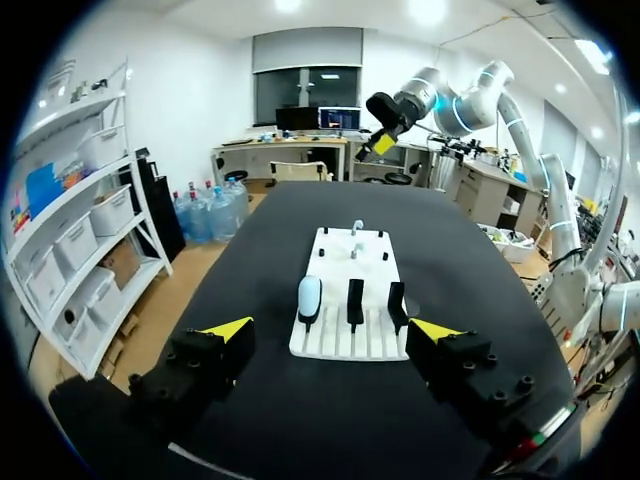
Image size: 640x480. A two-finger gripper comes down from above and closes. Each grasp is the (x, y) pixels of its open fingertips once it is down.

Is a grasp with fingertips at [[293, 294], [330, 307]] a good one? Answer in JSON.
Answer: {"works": true}

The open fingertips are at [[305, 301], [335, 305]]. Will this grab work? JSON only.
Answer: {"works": false, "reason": "finger_hits_object"}

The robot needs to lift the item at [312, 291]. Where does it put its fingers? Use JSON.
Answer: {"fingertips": [[292, 301], [327, 303]]}

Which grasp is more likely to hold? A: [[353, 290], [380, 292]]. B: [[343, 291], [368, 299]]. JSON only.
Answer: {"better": "B", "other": "finger_hits_object"}

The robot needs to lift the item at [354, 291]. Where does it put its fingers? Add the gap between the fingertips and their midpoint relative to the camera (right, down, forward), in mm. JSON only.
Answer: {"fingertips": [[339, 310], [369, 311]], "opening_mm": 41, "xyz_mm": [33, 91, 277]}

